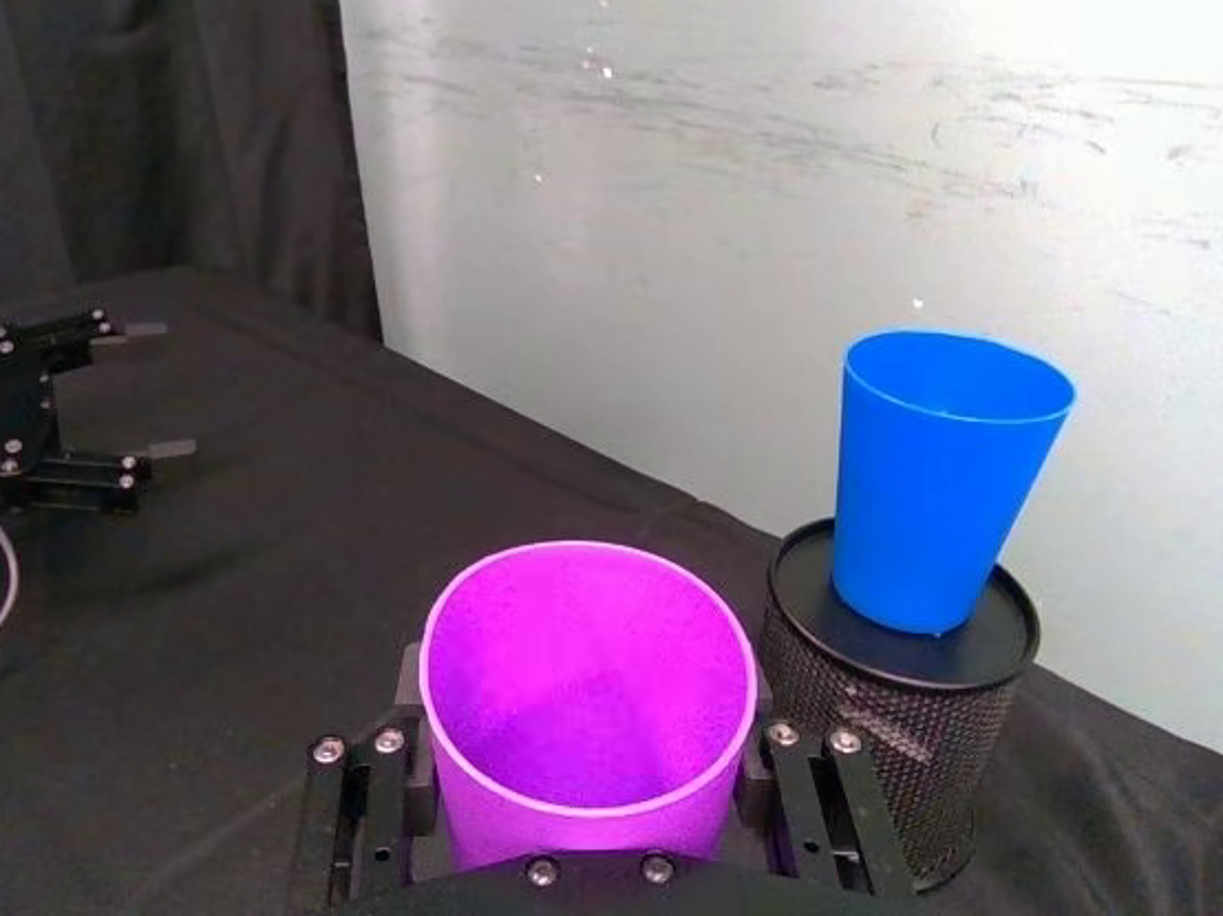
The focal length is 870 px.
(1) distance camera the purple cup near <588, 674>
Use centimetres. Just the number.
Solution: 16.4
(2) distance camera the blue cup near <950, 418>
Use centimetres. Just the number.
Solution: 23.3
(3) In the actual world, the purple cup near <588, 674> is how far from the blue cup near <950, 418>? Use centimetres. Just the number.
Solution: 13.2
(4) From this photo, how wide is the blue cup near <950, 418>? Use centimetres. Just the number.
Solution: 5.4
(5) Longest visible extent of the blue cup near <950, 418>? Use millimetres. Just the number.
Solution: 98
